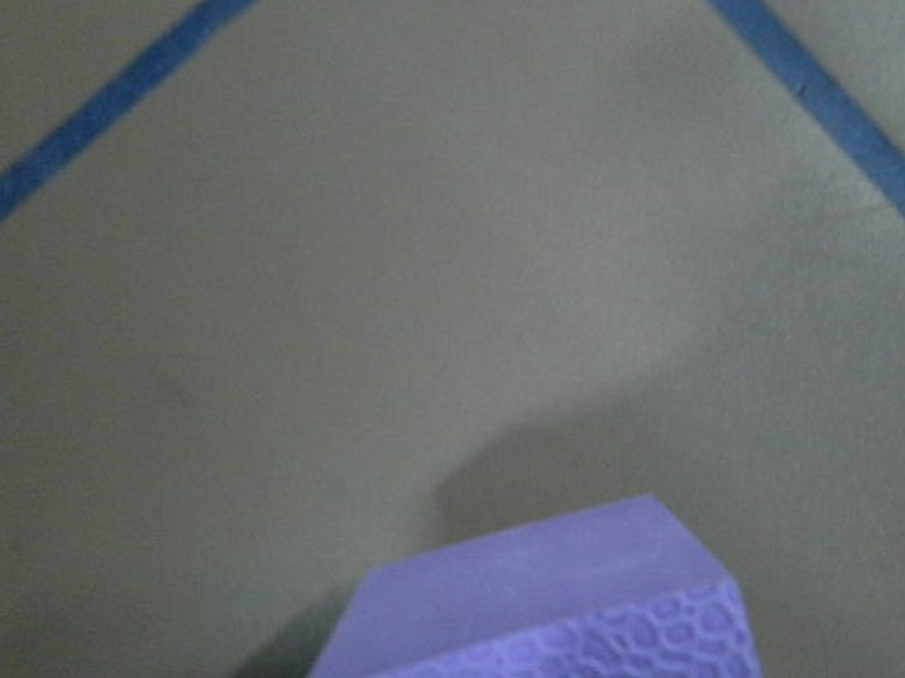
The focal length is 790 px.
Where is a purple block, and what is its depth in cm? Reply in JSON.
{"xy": [569, 651], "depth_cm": 10.7}
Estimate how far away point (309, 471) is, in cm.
19.7
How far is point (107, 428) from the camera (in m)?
0.201
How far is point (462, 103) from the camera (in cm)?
20.0
